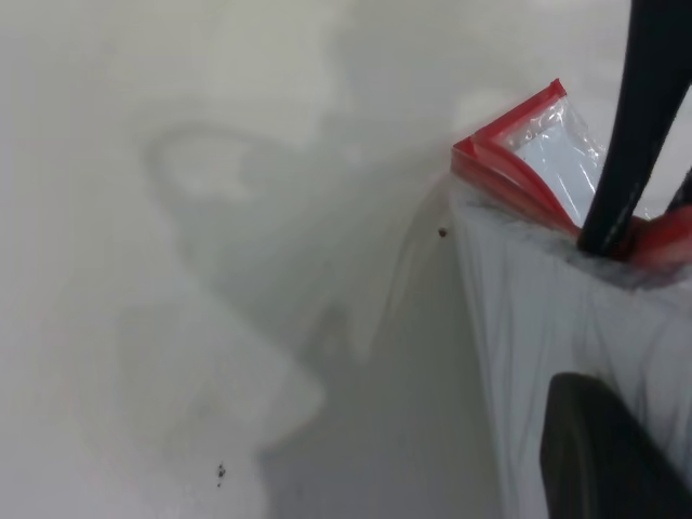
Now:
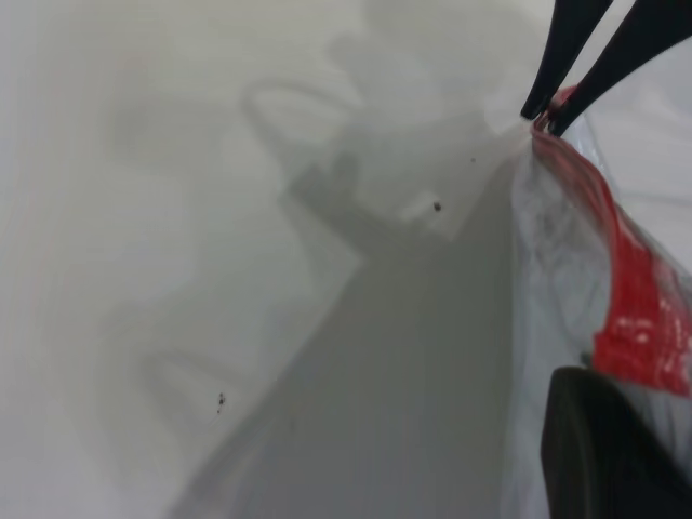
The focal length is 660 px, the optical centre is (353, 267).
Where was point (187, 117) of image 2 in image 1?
[171, 168]
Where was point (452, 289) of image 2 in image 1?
[462, 324]
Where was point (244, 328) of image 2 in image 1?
[243, 389]
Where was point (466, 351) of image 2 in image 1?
[481, 391]
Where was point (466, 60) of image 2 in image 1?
[462, 73]
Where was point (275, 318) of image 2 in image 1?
[274, 375]
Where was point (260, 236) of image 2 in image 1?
[254, 287]
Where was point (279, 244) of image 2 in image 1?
[275, 295]
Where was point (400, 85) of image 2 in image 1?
[393, 109]
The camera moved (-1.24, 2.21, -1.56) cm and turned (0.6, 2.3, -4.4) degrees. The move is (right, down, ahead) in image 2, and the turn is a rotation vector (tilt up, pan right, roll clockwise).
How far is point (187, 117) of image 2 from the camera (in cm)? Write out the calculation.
In image 1: (171, 168)
Lens distortion: small
With the camera's turn undone = (171, 168) rotated by (-0.6, -2.3, 4.4) degrees = (151, 159)
Parallax in y = 159 - 117 = 42 px
Pixels from centre = 159 - 267 = -108 px
Depth = (focal length * move down - pixels from centre * move ahead) / parallax = (660 * 2.21 - (-108) * (-1.56)) / 42 = (1458.6 - 168.48) / 42 = 1290.12 / 42 = 30.7 cm
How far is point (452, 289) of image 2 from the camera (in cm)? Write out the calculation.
In image 1: (462, 324)
Lens distortion: small
With the camera's turn undone = (462, 324) rotated by (-0.6, -2.3, 4.4) degrees = (430, 338)
Parallax in y = 338 - 289 = 49 px
Pixels from centre = 338 - 267 = 71 px
Depth = (focal length * move down - pixels from centre * move ahead) / parallax = (660 * 2.21 - 71 * (-1.56)) / 49 = (1458.6 - (-110.76)) / 49 = 1569.36 / 49 = 32.0 cm
